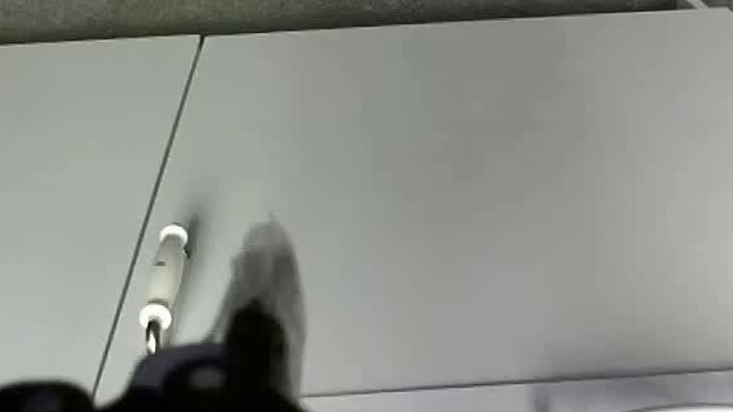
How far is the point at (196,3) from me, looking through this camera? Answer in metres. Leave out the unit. 1.07
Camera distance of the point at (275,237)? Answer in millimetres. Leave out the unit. 605
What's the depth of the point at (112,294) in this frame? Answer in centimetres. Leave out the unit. 55
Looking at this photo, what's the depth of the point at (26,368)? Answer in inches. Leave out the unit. 20
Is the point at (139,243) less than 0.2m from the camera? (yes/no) no
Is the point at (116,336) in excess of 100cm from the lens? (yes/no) no
